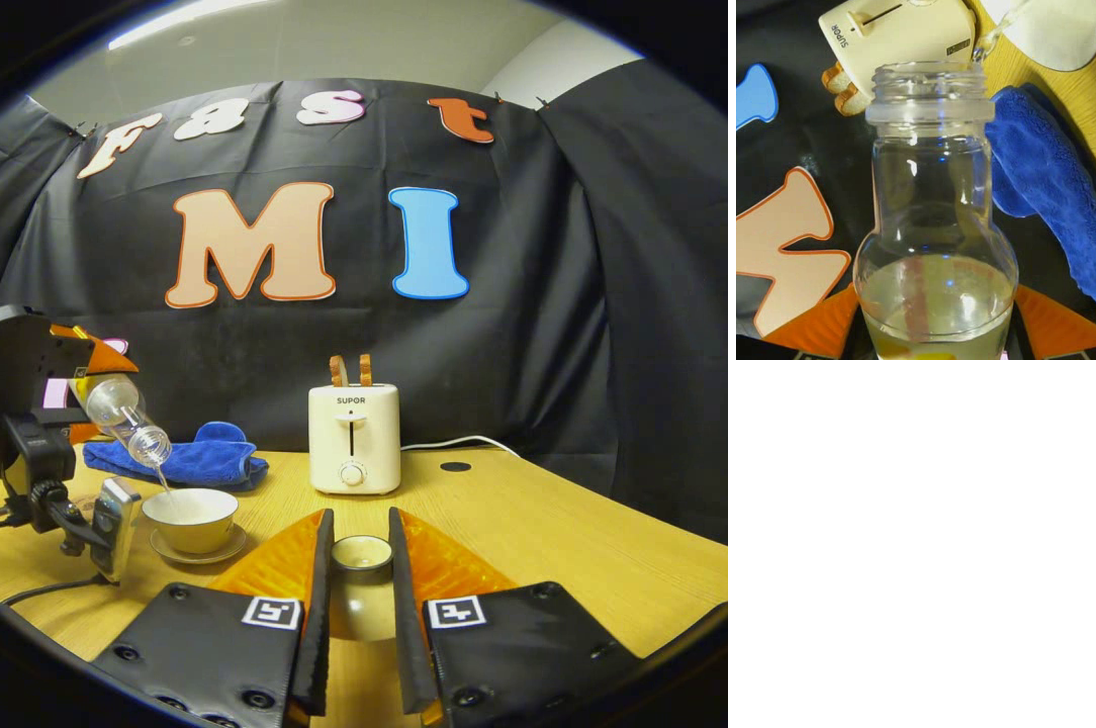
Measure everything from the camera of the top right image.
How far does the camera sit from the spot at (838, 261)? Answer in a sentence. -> The spot at (838, 261) is at a depth of 45.9 cm.
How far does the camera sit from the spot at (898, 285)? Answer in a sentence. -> The spot at (898, 285) is at a depth of 9.0 cm.
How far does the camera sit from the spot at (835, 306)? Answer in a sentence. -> The spot at (835, 306) is at a depth of 11.3 cm.
